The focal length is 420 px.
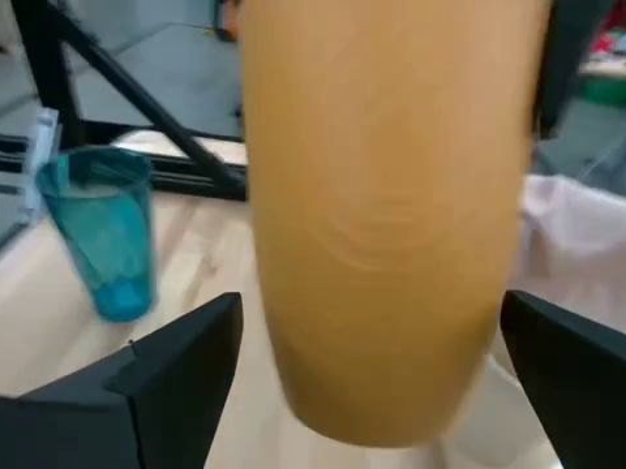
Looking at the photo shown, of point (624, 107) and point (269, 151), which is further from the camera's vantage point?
point (624, 107)

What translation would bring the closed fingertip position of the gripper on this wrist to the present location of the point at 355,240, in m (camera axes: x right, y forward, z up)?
(-0.006, -0.023, 0.018)

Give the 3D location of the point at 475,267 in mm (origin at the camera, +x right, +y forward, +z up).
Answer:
(35, 90, -7)

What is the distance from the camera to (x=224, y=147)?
705 millimetres

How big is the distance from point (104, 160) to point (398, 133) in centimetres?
37.3

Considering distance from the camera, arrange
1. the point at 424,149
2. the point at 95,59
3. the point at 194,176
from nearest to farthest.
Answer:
the point at 424,149 → the point at 95,59 → the point at 194,176

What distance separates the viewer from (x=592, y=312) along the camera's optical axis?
385 millimetres

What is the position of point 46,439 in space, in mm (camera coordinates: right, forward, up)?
(-28, 45, -22)

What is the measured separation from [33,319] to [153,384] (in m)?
0.435

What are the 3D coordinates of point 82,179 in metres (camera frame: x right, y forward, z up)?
(-0.205, 0.383, 0.050)

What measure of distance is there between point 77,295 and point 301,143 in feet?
1.465

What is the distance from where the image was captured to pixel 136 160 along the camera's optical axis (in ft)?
1.259

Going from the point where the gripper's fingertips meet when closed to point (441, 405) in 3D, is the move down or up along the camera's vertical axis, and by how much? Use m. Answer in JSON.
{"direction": "down", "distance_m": 0.024}

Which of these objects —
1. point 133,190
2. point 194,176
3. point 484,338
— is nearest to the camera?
point 484,338

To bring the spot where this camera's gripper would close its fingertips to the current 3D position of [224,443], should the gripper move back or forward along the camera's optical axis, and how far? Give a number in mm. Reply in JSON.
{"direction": "forward", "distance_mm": 231}

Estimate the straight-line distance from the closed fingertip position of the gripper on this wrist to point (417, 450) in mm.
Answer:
297

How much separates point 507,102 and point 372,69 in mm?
28

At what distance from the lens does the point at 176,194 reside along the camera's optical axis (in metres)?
0.609

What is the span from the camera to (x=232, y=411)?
0.362 metres

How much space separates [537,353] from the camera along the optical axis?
8.7 cm

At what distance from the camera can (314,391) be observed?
0.104m

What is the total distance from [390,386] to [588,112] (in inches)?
170.25

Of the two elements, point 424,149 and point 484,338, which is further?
point 484,338

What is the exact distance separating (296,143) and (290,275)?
0.095 ft

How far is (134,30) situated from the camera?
3753mm

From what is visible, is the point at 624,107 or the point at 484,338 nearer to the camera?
the point at 484,338

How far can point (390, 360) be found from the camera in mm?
94
